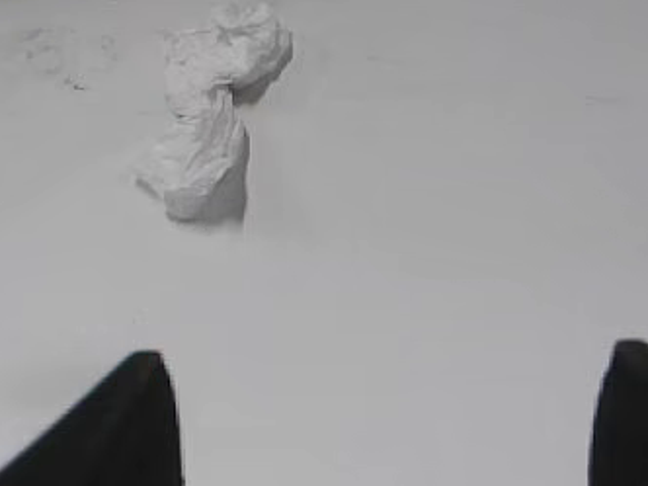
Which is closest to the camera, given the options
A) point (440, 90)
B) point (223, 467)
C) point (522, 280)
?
point (223, 467)

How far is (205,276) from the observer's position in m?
0.39

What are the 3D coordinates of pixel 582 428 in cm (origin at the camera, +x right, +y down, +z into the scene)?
(9.5, 6.8, 34.8)

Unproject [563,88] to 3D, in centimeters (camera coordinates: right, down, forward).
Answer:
(11.8, -7.6, 46.6)

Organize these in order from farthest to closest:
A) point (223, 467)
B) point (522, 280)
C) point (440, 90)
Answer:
point (440, 90), point (522, 280), point (223, 467)

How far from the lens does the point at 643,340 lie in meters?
0.37

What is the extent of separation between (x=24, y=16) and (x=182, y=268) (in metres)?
0.18

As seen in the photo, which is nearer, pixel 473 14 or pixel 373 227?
pixel 373 227

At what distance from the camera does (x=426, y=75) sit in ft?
1.54

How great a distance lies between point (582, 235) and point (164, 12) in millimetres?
240

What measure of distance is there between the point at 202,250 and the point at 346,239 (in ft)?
0.20

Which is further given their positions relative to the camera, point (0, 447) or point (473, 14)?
point (473, 14)

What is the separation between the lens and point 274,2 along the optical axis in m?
0.50

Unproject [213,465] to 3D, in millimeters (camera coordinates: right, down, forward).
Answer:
(-38, 77, 339)

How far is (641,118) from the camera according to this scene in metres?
0.45

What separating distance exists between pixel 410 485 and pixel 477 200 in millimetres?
139

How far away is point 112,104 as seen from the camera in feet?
1.48

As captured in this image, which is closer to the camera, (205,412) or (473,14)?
(205,412)

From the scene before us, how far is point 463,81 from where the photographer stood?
46.8 cm

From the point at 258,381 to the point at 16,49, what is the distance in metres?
0.22

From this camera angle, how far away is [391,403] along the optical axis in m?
0.35

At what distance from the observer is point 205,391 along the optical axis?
0.36m

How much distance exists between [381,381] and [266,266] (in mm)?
71
